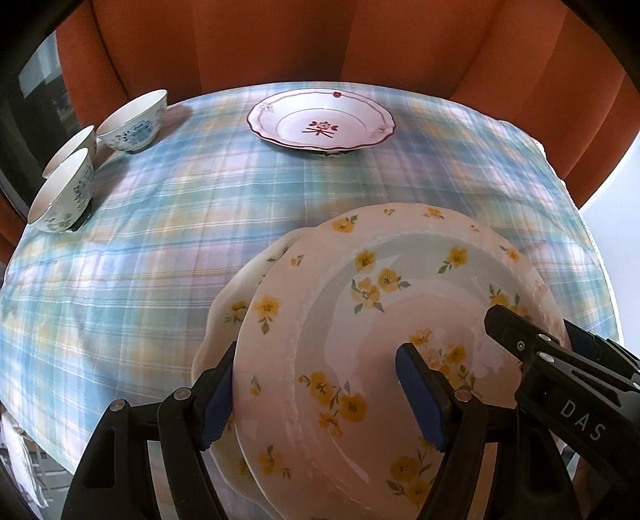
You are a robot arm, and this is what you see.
The yellow-flowered plate at (x=360, y=320) — depth, in centimetres? Digits only. 12.4
Tell me how far into the scene the red-trimmed plate at (x=320, y=119) sits, measured from the camera. I need it in centimetres. Digits only. 27.7
Which sits closer to the camera, the spot at pixel (x=310, y=192) or the spot at pixel (x=172, y=443), in this frame? spot at pixel (x=172, y=443)
What's the extra depth of the spot at pixel (x=519, y=293) beyond the spot at pixel (x=267, y=457), in centimetres? Digits only. 4.9
